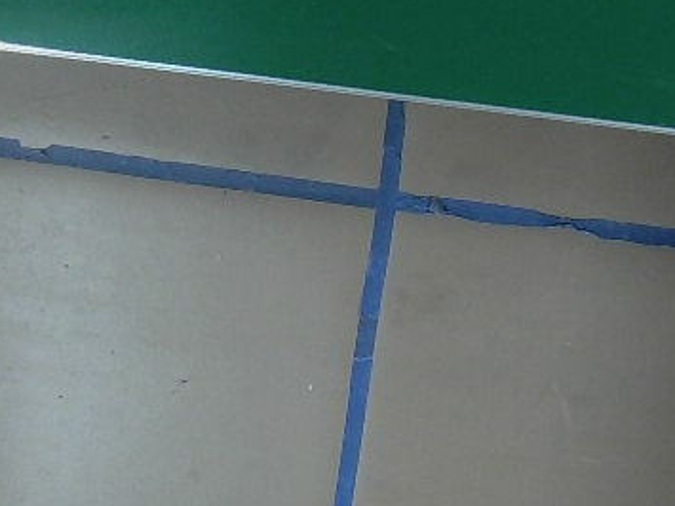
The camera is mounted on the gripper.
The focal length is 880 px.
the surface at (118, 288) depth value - 18.5 in
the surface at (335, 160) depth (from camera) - 18.1 in
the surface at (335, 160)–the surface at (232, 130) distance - 2.1 in
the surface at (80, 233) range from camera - 18.5 in
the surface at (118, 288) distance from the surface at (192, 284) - 1.6 in
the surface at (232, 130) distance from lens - 18.1 in
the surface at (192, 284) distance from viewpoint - 18.5 in
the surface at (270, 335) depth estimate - 18.5 in
